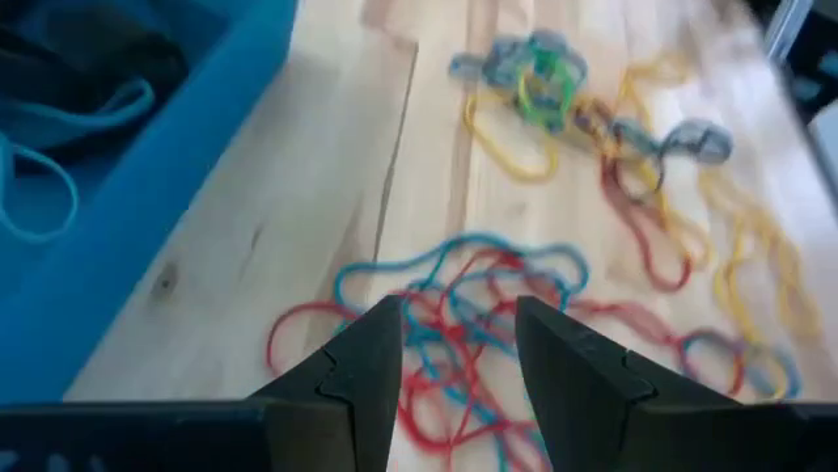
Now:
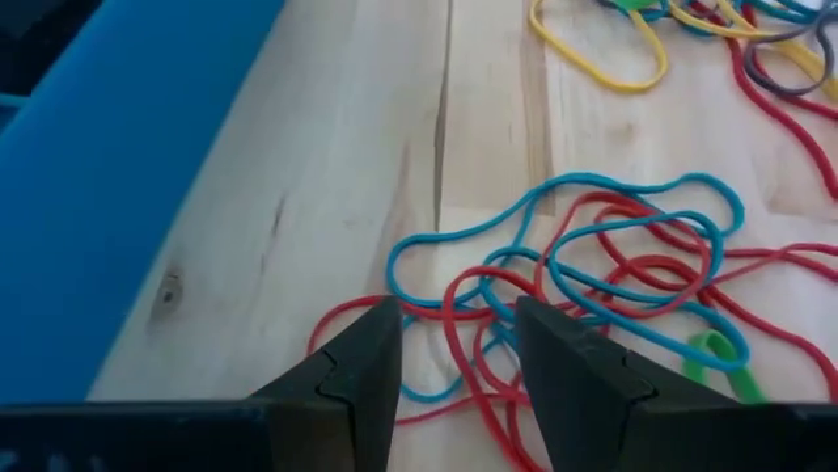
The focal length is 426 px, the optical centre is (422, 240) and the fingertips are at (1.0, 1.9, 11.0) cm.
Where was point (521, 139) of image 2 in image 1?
[446, 200]
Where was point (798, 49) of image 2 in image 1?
[644, 168]
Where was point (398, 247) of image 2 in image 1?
[346, 269]
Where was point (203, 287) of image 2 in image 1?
[194, 281]
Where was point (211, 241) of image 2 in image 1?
[202, 247]
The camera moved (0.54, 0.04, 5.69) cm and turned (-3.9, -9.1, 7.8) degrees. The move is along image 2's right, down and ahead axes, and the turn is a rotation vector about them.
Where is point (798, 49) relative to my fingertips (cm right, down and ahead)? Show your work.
Match in image 1: (644, 168)
Lens distortion: small
Corrected for the turn = (644, 168) rotated by (3.9, 9.1, -7.8) degrees = (727, 90)
Disparity in x = 727 − 798 = -71 px
Pixels from centre = 727 − 422 = 305 px
Depth = (focal length × move right − pixels from centre × move ahead) / disparity = (426 × 0.54 − 305 × 5.69) / (-71) = (230.04 − 1735.45) / (-71) = -1505.41 / (-71) = 21.2 cm
Right of the camera ≈ 18.9 cm
Down from the camera ≈ -9.7 cm
Offset = (right, down, depth) − fingertips = (18.9, -9.7, 21.2) − (1.0, 1.9, 11.0) = (17.9, -11.6, 10.2) cm
Between the fingers? no
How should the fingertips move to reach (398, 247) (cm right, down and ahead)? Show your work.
Match in image 1: (346, 269)
Lens distortion: small
Corrected for the turn = (346, 269) rotated by (3.9, 9.1, -7.8) degrees = (417, 245)
Disparity in x = 417 − 398 = 19 px
Pixels from centre = 417 − 422 = -5 px
Depth = (focal length × move right − pixels from centre × move ahead) / disparity = (426 × 0.54 − (-5) × 5.69) / 19 = (230.04 − (-28.45)) / 19 = 258.49 / 19 = 13.6 cm
Right of the camera = (x − centre x) × depth / focal length = (398 − 422) × 13.6 / 426 = -0.8 cm
Down from the camera = (y − centre y) × depth / focal length = (247 − 240) × 13.6 / 426 = 0.2 cm
Offset = (right, down, depth) − fingertips = (-0.8, 0.2, 13.6) − (1.0, 1.9, 11.0) = (-1.8, -1.7, 2.6) cm
Between the fingers? no
